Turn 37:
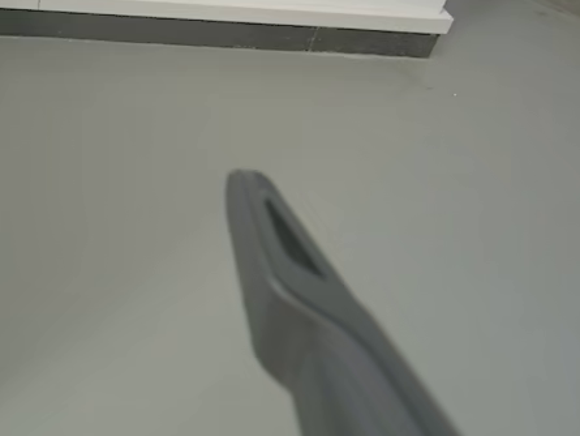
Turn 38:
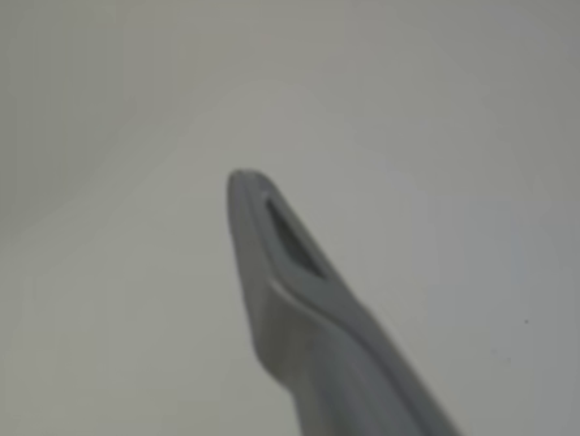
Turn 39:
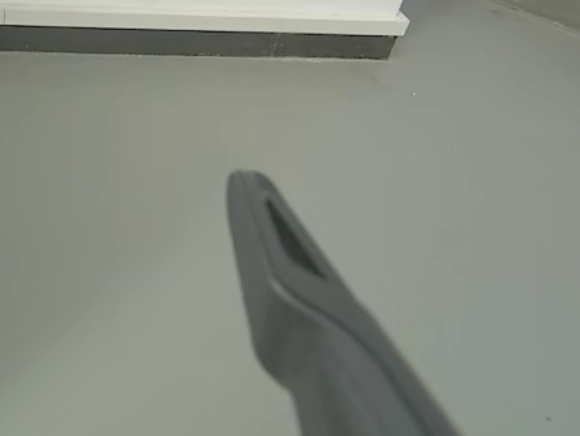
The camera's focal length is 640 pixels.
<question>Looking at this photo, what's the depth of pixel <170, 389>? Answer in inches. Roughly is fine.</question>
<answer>22 inches</answer>
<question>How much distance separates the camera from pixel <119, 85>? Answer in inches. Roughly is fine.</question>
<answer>34 inches</answer>
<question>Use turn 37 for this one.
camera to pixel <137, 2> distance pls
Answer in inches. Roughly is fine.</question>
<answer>33 inches</answer>
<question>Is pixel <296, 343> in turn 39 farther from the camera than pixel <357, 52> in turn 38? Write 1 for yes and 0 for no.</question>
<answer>0</answer>
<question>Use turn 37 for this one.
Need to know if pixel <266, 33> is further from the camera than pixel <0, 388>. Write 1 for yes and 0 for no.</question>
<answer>1</answer>
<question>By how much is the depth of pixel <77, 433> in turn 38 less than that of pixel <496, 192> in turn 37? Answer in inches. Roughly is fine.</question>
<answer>17 inches</answer>
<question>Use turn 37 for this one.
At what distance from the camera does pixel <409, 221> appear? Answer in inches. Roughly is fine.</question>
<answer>31 inches</answer>
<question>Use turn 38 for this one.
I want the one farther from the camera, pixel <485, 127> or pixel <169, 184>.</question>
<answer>pixel <485, 127></answer>
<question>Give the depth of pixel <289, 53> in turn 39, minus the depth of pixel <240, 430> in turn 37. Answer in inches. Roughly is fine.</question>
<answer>17 inches</answer>
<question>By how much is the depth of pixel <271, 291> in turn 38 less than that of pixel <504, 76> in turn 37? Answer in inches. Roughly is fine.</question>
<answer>38 inches</answer>
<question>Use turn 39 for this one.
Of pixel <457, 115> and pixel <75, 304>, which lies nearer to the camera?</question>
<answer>pixel <75, 304></answer>
